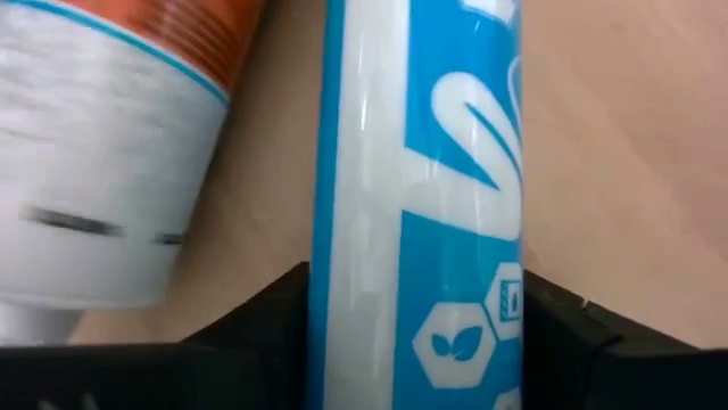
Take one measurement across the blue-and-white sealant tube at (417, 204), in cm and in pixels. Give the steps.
Real size ≈ 3.9 cm
Edges: (315, 203), (521, 206)
Size in pixels = √((521 − 315)² + (206 − 203)²) = 206 px
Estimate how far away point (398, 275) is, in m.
0.062
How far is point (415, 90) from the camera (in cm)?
6.5
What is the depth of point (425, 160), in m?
0.064
